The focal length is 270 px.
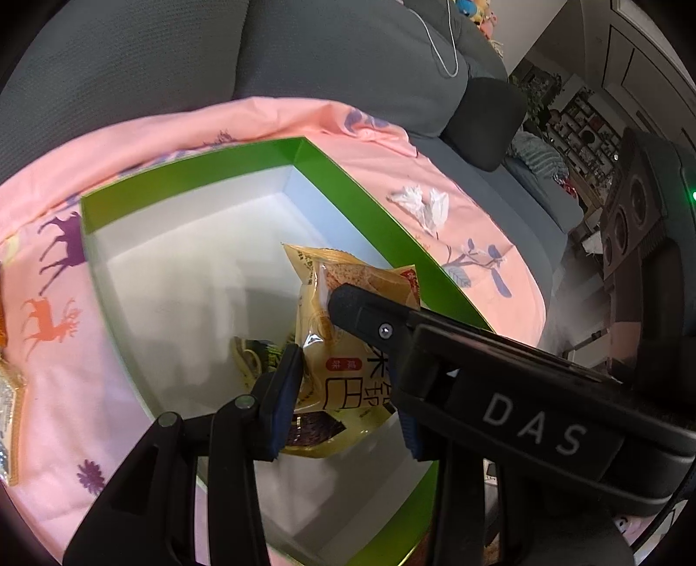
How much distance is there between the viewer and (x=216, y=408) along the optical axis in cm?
14.1

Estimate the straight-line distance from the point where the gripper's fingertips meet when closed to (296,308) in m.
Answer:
0.089

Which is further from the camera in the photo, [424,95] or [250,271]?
[424,95]

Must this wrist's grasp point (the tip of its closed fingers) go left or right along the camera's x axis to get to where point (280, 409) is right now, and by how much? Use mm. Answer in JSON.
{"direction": "left", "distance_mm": 21}

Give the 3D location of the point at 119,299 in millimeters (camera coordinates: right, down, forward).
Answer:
(-168, 11, 143)

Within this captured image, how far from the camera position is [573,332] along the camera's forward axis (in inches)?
59.17

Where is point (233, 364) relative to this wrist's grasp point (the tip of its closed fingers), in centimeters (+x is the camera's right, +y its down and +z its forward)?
(-7.7, 1.9, 3.1)

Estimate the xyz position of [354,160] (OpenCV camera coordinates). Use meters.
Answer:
(0.009, -0.191, 0.380)

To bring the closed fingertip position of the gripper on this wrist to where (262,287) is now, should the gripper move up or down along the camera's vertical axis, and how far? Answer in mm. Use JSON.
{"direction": "up", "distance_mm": 33}

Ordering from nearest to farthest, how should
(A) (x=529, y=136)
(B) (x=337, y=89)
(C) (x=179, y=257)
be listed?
1. (C) (x=179, y=257)
2. (B) (x=337, y=89)
3. (A) (x=529, y=136)

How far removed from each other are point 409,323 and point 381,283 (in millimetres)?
53

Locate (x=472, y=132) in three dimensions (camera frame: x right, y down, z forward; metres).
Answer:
(0.409, -0.501, 0.709)

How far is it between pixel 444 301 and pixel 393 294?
3.58 inches

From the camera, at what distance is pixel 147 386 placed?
0.416ft

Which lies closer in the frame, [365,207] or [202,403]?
[202,403]

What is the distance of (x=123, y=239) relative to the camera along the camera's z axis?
14.9 cm

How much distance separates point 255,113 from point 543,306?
0.585 metres

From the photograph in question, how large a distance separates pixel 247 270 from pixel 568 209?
1343 millimetres

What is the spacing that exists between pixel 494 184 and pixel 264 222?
81.1 cm

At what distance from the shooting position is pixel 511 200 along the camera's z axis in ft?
2.421

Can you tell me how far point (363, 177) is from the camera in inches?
14.11

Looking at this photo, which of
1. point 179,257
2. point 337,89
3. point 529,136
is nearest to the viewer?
point 179,257

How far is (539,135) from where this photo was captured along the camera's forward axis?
106.5 cm

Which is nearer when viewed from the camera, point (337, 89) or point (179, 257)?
point (179, 257)

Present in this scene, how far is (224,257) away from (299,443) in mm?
155

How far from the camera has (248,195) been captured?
233 millimetres

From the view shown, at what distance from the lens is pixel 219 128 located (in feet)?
0.850
